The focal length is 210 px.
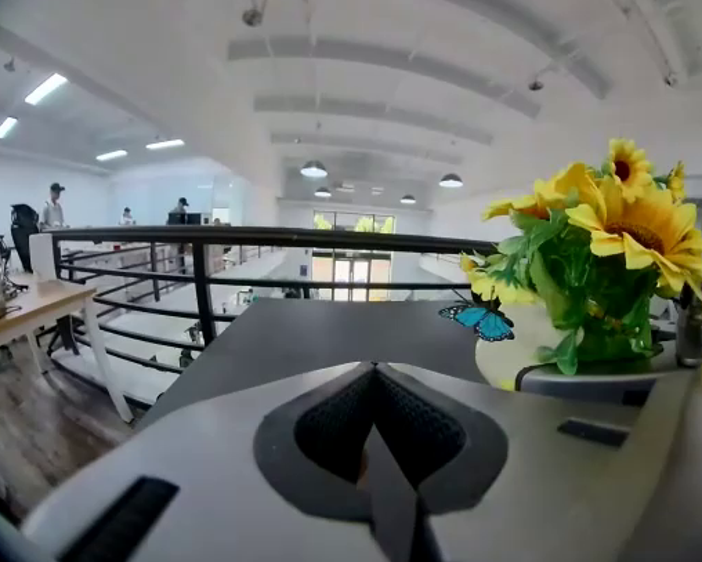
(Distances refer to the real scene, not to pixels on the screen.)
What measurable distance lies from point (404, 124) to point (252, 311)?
509.9 cm

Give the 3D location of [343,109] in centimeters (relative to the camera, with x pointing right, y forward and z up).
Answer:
(-22.9, 355.4, 354.2)

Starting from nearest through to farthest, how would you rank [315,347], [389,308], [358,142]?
[315,347]
[389,308]
[358,142]

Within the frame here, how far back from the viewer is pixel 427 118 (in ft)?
11.581

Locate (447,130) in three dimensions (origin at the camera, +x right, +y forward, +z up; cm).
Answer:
(217.4, 382.0, 347.5)

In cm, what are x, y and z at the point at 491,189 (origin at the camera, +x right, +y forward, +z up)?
(353.5, 432.1, 228.3)

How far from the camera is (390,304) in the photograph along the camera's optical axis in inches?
32.87

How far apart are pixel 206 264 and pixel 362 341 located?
2.510ft

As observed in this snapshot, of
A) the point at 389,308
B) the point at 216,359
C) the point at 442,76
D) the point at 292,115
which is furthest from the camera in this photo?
the point at 292,115

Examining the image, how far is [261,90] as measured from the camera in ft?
9.624

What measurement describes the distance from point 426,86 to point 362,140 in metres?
2.294

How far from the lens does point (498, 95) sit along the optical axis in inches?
91.70

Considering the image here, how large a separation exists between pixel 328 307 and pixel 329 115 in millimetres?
4729

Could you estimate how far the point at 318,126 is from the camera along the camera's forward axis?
418.4cm

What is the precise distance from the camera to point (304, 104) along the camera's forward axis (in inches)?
133.99

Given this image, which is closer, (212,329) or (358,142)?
(212,329)

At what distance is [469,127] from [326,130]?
132.36 inches

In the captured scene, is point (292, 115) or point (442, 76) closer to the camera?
point (442, 76)

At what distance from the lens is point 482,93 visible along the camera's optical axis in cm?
236.5

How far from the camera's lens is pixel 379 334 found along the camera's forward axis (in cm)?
59.1

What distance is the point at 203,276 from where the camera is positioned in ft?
2.741

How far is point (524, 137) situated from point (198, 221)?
705.7 centimetres

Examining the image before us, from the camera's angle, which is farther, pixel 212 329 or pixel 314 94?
pixel 314 94
